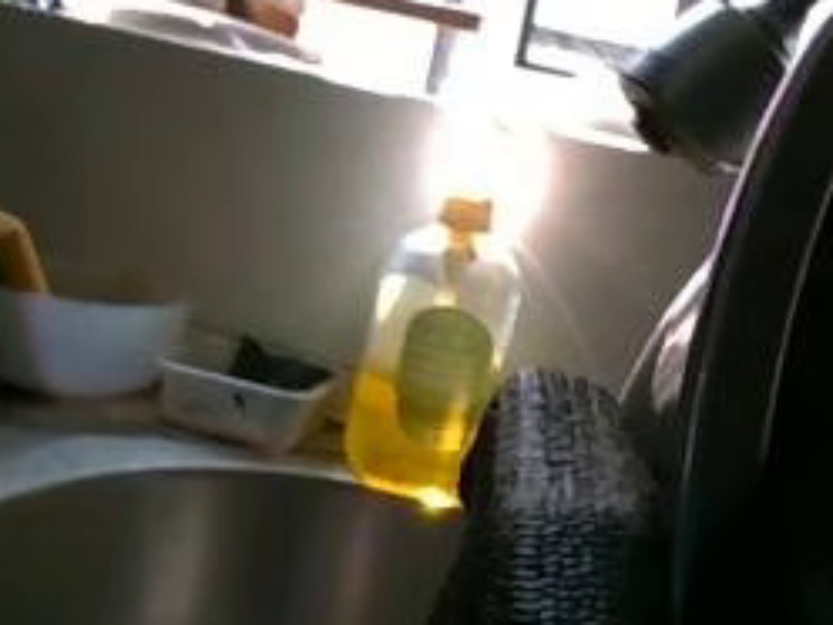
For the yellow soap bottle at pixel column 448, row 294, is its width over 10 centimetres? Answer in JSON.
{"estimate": false}
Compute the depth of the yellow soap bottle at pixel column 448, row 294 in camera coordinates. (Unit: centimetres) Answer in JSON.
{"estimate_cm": 66.0}
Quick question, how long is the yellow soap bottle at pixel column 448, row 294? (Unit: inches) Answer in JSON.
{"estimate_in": 5.8}
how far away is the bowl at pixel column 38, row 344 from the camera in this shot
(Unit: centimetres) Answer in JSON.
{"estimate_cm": 65.8}
